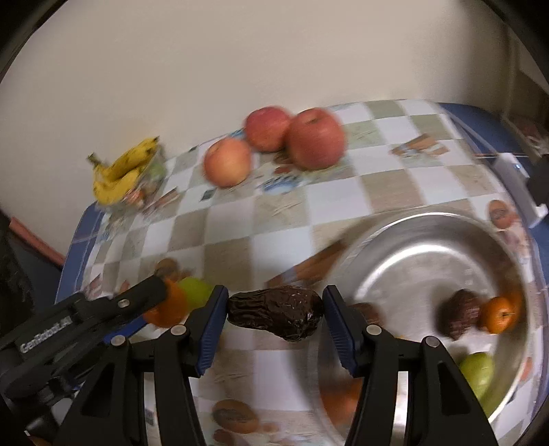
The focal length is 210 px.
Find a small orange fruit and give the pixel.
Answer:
(499, 315)

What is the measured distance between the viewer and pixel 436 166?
0.658 feet

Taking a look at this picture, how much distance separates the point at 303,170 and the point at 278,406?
271mm

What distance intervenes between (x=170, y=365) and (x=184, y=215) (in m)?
0.27

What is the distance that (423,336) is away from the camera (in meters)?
0.13

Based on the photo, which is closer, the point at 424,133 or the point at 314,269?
the point at 314,269

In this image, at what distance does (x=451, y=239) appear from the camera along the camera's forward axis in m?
0.15

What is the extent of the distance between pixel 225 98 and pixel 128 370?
0.40 meters

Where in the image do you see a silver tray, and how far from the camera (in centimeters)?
[428,247], 16.2 centimeters

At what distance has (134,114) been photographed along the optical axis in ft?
1.03

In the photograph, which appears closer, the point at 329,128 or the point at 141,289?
the point at 141,289

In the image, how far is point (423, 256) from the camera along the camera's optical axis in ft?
0.53

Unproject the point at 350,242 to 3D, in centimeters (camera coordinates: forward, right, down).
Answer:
(19.3, 7.4, 0.6)

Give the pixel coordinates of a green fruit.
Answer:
[478,372]

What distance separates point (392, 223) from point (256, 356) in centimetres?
17.2

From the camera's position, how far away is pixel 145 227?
318 mm

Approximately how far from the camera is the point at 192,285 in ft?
0.63

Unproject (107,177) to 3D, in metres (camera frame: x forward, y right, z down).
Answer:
(0.347, -0.367, -0.129)

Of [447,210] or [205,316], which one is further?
[447,210]

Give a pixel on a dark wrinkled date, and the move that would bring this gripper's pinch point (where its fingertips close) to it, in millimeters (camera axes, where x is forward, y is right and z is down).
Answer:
(276, 316), offset (-25, 0, 6)

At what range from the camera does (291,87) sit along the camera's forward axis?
29.9 centimetres
